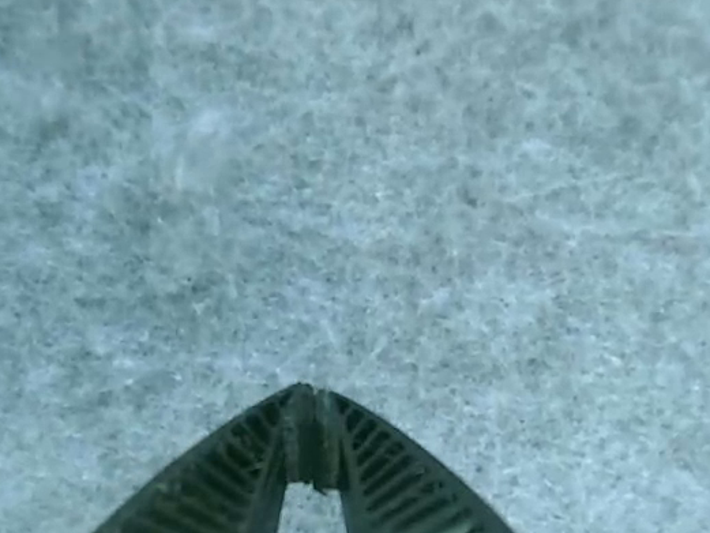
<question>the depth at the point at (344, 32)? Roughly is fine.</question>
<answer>Approximately 5 in</answer>
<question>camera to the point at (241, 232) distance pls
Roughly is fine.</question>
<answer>Approximately 5 in</answer>
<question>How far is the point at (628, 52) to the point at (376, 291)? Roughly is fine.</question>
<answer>Approximately 3 in</answer>
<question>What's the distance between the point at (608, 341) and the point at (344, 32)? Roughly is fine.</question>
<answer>Approximately 4 in</answer>
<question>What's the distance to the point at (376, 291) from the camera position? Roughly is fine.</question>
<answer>Approximately 5 in</answer>
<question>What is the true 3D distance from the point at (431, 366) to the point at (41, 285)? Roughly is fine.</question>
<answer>Approximately 3 in</answer>
